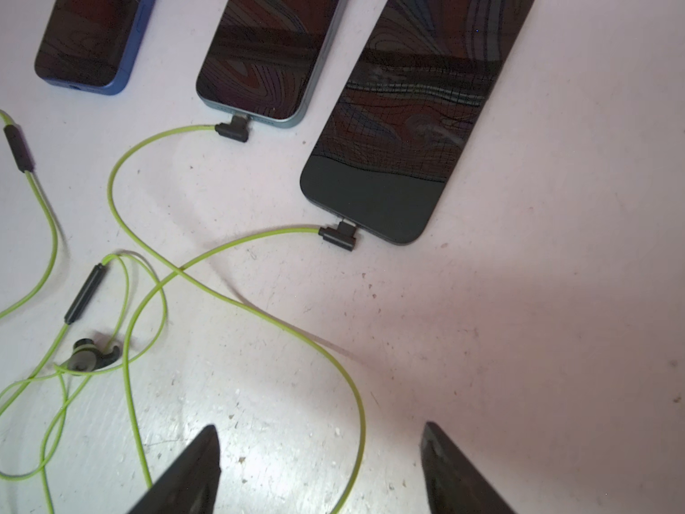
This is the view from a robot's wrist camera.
Which direction, left or right, aligns the end effector with the phone at column 386, row 152?
A) left
B) right
Answer:
B
Is the phone at column 386, row 152 beyond where the jaws end up after a 0.05 m advance along their pointing direction?
A) Yes
B) No
Answer:
A
Gripper-frame vertical error to the phone at column 386, row 152?
A) 0.068 m down
B) 0.068 m up
Answer:
B
